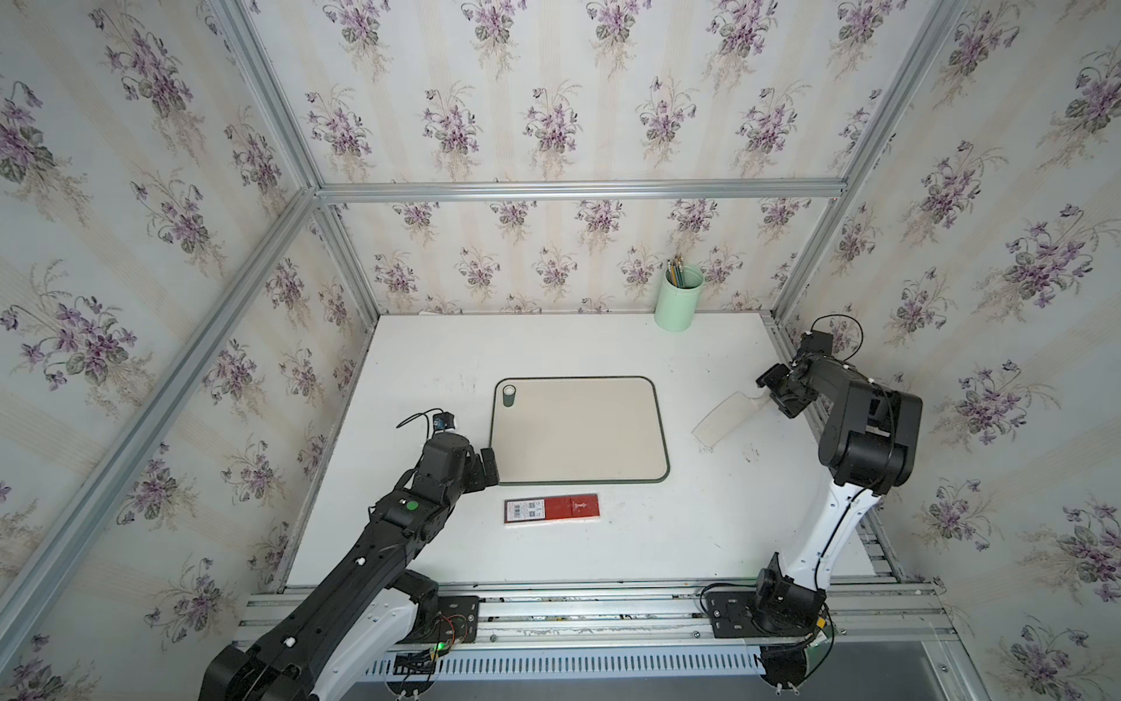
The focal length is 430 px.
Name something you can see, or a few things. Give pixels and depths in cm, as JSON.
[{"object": "pencils in cup", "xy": [674, 273], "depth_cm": 111.0}, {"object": "green pencil cup", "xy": [675, 309], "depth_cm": 114.4}]
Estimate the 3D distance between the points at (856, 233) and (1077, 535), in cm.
65.8
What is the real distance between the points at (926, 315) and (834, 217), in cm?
32.5
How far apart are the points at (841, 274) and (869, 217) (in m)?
0.141
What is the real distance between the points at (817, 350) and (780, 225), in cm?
39.4
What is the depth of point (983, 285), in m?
0.712
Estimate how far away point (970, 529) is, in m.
0.727
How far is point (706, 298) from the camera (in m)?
1.244
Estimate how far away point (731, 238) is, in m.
1.101
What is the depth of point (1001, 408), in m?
0.687
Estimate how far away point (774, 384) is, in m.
0.951
